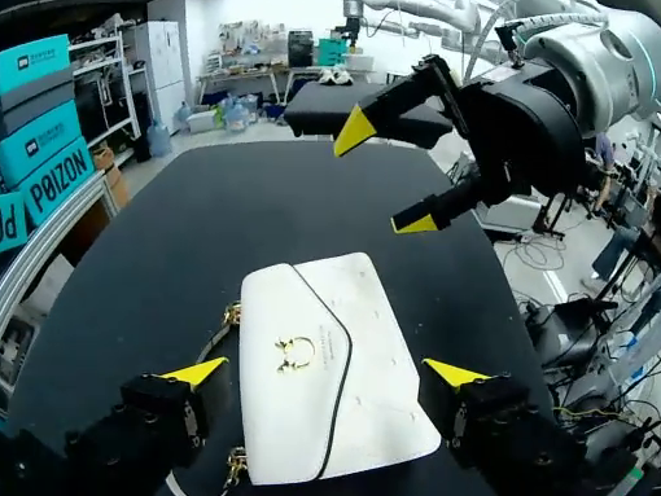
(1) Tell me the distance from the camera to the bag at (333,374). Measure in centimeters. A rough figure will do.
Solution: Approx. 18 cm
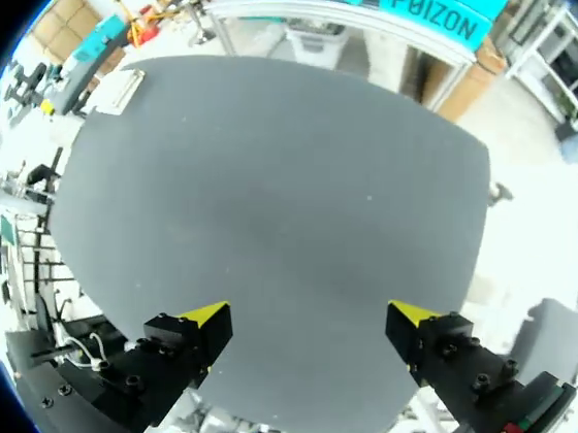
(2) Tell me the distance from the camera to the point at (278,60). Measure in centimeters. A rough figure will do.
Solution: Approx. 39 cm
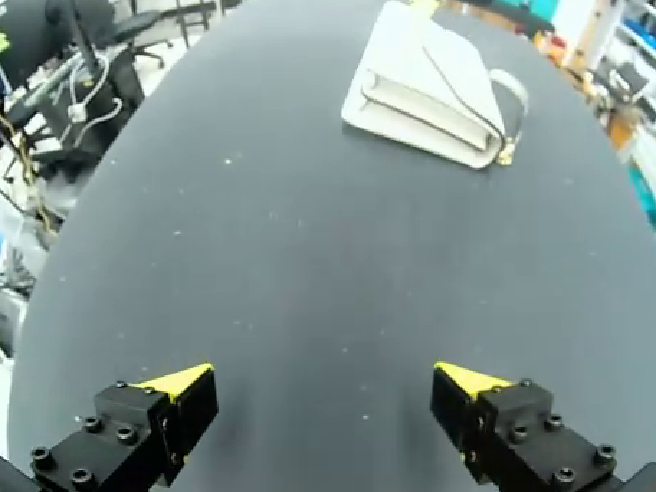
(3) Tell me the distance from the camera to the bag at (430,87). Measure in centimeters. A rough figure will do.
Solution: Approx. 21 cm
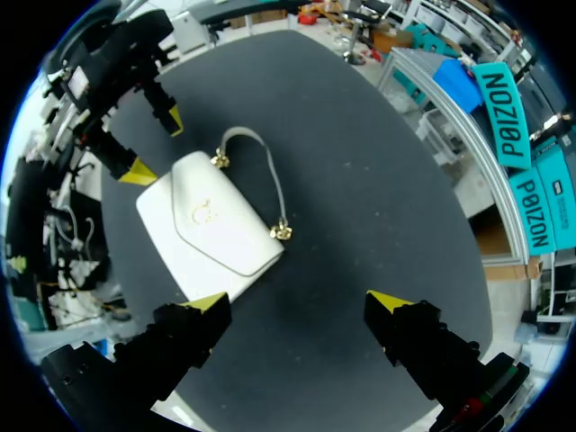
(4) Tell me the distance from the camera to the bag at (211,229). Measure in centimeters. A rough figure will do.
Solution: Approx. 21 cm
